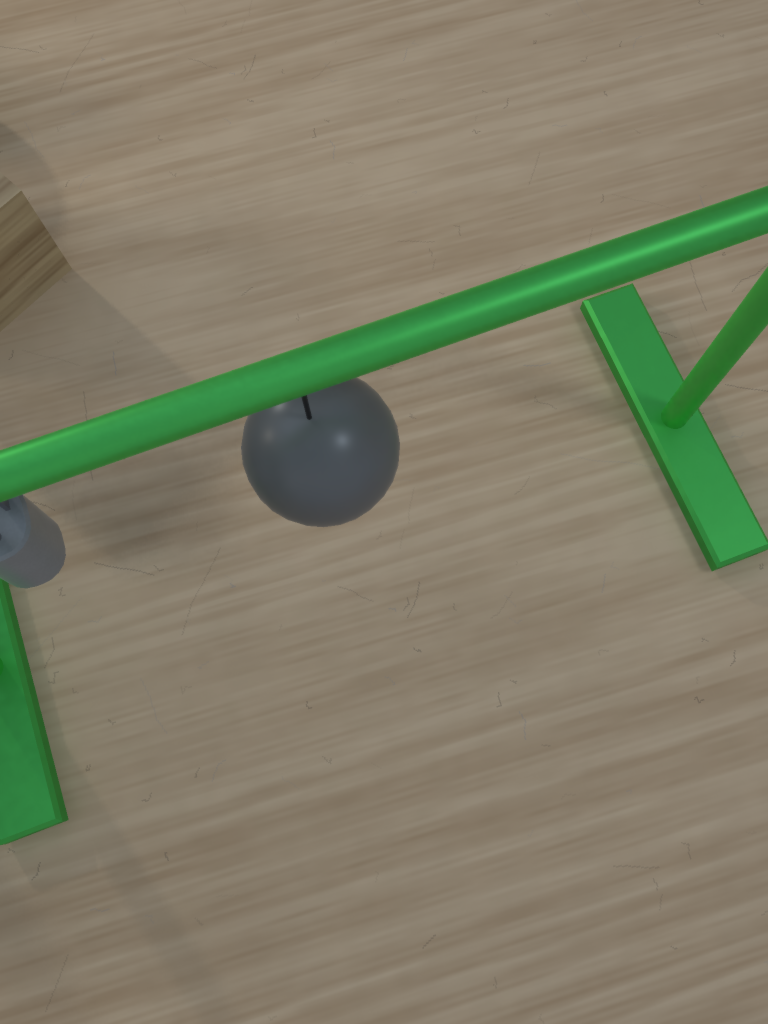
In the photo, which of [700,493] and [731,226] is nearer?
[731,226]

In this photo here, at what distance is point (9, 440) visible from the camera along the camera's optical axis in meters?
0.464

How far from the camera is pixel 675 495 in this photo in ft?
1.461

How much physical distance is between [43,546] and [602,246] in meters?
0.206

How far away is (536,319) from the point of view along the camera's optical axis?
480 mm

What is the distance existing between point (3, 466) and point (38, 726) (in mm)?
216

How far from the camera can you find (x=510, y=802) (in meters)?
0.407

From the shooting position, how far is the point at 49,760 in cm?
40.9

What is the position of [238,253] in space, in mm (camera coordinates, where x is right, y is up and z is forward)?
(-83, 148, 495)

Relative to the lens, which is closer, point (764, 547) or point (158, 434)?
point (158, 434)

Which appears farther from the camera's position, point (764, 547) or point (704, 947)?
point (764, 547)

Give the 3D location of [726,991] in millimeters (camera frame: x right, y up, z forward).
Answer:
(152, -213, 383)

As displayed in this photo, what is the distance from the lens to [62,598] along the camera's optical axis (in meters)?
0.439

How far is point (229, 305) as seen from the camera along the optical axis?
486 millimetres

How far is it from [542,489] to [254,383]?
0.241 m

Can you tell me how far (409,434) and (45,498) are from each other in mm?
195

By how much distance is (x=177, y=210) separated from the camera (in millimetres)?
504

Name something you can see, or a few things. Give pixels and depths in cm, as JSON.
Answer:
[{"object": "ball", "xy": [323, 454], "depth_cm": 28.3}]
